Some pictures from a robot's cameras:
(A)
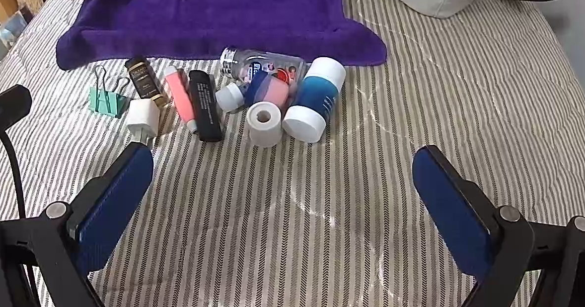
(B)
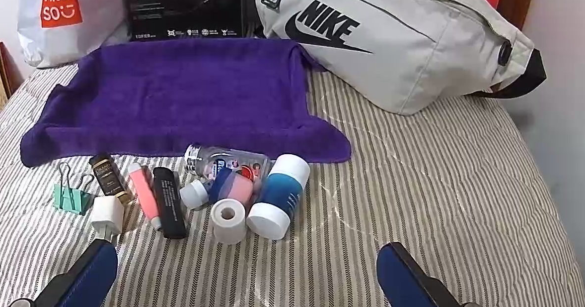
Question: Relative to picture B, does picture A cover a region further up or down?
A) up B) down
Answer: B

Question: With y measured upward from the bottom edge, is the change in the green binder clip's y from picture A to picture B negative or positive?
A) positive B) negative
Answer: B

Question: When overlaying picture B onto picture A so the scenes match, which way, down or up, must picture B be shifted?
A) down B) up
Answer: B

